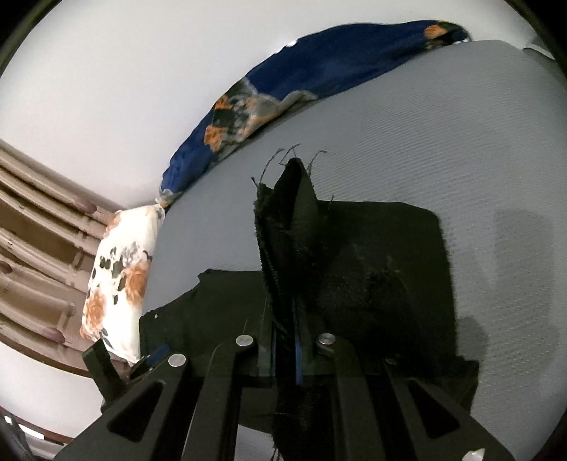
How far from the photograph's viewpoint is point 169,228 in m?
0.665

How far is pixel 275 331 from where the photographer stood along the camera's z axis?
3.35 inches

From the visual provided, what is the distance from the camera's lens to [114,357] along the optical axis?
0.764 metres

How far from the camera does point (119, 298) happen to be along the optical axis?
2.047 feet

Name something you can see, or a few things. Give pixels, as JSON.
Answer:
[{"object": "frayed hem", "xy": [291, 213]}]

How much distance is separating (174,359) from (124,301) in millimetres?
784

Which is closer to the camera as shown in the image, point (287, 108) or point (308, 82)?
point (308, 82)

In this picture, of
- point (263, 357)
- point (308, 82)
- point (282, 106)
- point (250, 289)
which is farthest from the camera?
point (282, 106)

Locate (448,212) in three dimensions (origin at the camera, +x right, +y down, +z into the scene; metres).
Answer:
(0.156, -0.027, 0.160)

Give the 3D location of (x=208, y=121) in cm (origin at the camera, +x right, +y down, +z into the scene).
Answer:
(-17.8, -29.0, 45.4)

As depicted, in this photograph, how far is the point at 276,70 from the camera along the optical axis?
328 mm

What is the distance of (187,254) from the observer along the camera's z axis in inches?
19.04

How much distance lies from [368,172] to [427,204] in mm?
85

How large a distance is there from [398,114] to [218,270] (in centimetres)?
37.8

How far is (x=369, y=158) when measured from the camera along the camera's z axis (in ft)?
0.800

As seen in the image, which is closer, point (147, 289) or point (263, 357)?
point (263, 357)

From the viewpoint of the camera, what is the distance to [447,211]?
0.530 ft

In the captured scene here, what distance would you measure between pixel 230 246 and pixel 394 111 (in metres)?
0.338
